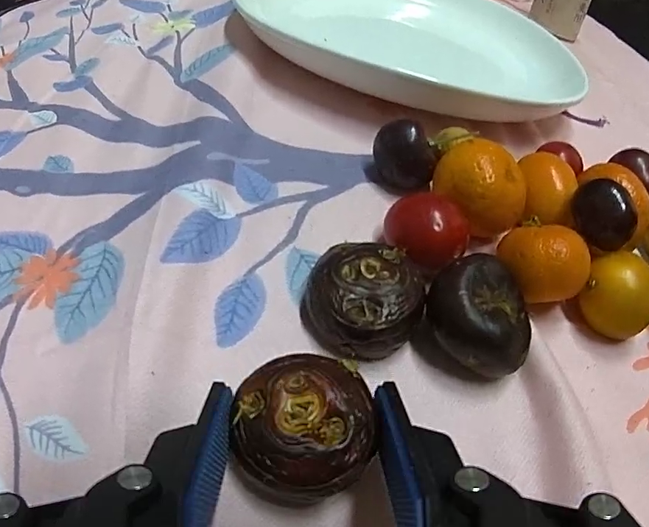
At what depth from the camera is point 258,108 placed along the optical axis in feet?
0.734

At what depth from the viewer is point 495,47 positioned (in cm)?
33.2

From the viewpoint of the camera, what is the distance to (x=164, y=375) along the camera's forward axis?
0.424 ft

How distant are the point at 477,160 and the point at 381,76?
6.9 centimetres

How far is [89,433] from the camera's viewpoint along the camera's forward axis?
4.47 inches

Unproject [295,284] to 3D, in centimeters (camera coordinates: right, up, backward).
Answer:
(-1.0, -0.7, -15.9)

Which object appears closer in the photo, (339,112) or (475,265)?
(475,265)

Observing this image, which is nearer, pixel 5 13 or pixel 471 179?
pixel 471 179

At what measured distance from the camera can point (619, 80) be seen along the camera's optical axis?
38.1cm

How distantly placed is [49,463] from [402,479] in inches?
3.91

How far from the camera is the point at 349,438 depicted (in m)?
0.101

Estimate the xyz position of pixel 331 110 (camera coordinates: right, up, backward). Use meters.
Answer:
(0.004, 0.083, -0.234)

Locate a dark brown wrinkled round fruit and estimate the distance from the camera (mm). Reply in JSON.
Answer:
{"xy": [301, 428], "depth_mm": 101}

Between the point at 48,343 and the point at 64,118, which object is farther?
the point at 64,118

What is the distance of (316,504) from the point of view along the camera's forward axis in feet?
0.370

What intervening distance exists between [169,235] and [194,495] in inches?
4.27

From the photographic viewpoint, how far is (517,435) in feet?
0.437

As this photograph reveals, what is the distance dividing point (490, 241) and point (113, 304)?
0.151 m
